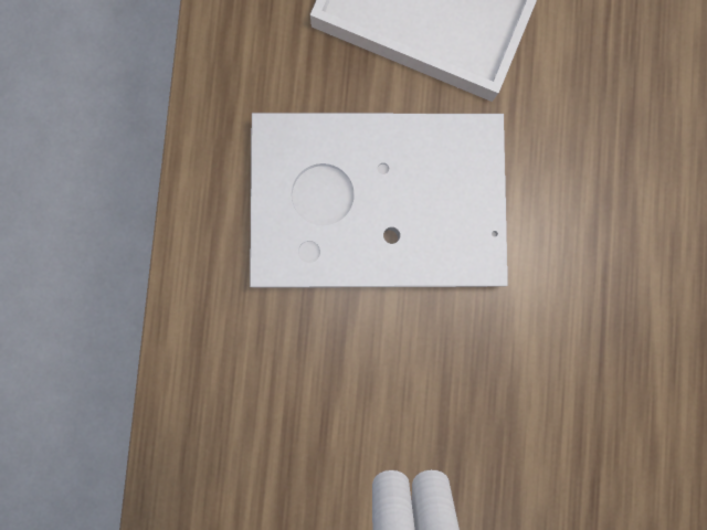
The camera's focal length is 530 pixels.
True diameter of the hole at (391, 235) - 11 mm
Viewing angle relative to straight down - 4°
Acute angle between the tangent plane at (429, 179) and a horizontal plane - 0°
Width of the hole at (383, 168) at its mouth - 8 mm
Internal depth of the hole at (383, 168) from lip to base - 4 mm
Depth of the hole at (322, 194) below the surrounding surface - 7 mm
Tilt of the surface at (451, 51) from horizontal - 0°
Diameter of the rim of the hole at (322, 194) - 42 mm
